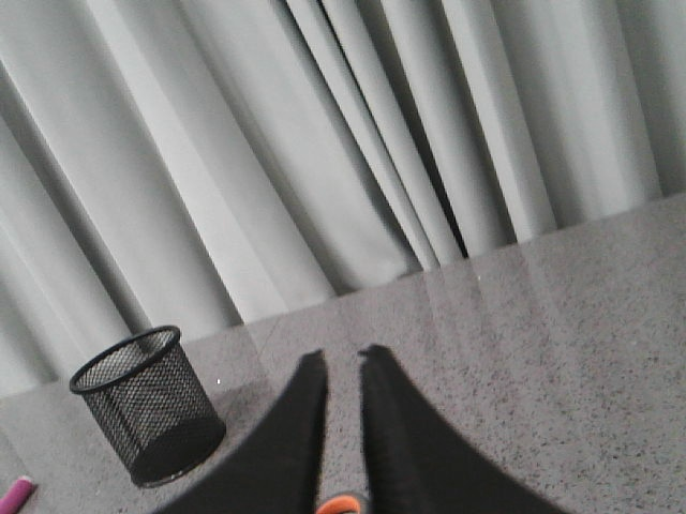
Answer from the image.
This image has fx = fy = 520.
Relative to the bin @ column 145, row 407, the surface at column 2, row 135 is further back by 25.1 centimetres.
Of the surface at column 404, row 444 and the surface at column 311, row 93, the one with the larger depth is the surface at column 311, row 93.
From the lens, the surface at column 229, row 161 is about 61.1 centimetres away.
The range from the camera to the surface at column 43, row 245 is 66.4 centimetres.
The actual distance between the bin @ column 145, row 407 and the surface at column 611, row 487 is close to 31.0 centimetres.
When the surface at column 611, row 487 and the surface at column 274, row 45 are compared by camera distance, the farther is the surface at column 274, row 45.
The direct distance between the surface at column 229, row 161 and the surface at column 274, row 45 works out to 14.1 centimetres.
